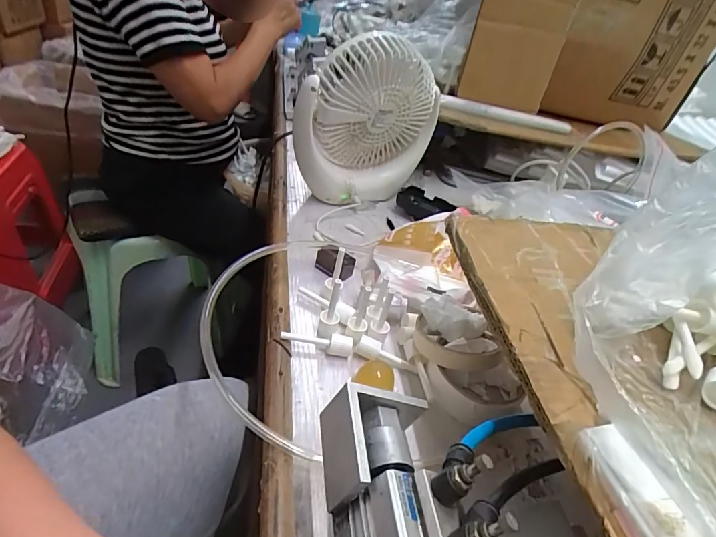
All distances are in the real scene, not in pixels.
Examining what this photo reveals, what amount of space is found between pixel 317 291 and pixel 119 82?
608mm

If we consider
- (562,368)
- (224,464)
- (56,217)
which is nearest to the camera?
(562,368)

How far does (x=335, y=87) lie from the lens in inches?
20.42

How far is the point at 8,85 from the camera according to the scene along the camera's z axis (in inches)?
47.61

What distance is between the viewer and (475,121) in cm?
65.9

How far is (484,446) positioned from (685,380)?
162mm

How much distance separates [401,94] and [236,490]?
48.1cm

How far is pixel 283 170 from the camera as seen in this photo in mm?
655

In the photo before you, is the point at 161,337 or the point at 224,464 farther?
the point at 161,337

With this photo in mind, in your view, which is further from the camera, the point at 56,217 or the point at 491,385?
the point at 56,217

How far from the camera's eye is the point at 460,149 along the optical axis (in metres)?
0.838

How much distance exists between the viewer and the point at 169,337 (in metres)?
1.452

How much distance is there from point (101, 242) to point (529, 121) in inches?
33.12

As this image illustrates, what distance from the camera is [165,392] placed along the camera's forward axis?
1.316 feet

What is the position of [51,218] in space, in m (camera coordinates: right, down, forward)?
(-0.835, -0.136, 1.193)

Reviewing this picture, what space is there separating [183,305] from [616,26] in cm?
134.2

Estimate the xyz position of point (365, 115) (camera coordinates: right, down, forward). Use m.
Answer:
(0.009, -0.191, 0.547)

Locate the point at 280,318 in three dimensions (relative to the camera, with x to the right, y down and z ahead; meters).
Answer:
(-0.072, 0.047, 0.410)

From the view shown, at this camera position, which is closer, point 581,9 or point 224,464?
point 224,464

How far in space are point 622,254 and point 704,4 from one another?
0.757 m

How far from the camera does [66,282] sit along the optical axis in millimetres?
1317

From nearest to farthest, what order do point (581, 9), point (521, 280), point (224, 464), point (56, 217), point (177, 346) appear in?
point (521, 280) < point (224, 464) < point (581, 9) < point (56, 217) < point (177, 346)

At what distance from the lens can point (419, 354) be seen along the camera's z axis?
39.8 cm
